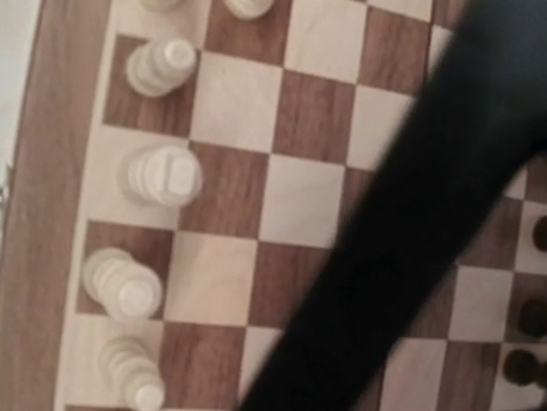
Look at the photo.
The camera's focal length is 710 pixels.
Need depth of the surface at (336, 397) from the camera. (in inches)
2.5 inches

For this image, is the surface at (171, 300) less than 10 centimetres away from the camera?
no

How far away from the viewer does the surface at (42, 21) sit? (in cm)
21.7 centimetres

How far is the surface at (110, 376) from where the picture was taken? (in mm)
217 millimetres

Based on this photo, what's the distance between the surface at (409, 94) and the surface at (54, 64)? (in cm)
13.1 centimetres

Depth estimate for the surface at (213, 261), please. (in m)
0.241 metres

